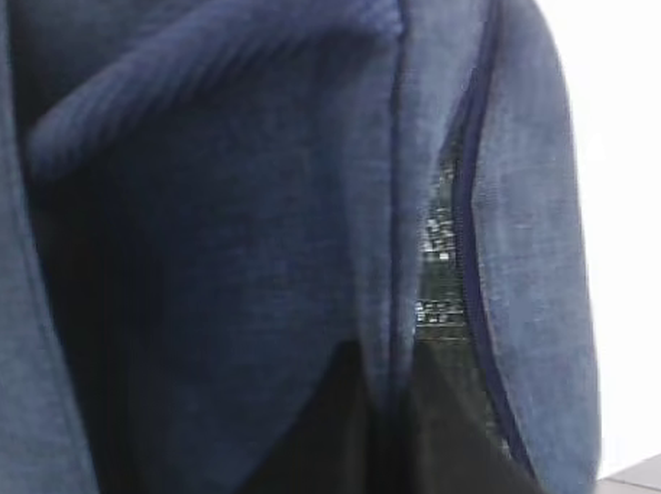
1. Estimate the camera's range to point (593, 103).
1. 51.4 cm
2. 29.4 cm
1. 51.4 cm
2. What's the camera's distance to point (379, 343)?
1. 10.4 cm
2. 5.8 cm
1. 10.4 cm
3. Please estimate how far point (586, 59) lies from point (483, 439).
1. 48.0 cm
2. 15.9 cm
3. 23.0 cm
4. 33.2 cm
1. 48.0 cm
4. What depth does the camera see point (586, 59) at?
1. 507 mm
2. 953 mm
1. 507 mm
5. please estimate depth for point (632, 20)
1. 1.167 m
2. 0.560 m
2. 0.560 m
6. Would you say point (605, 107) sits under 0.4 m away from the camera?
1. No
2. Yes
1. No
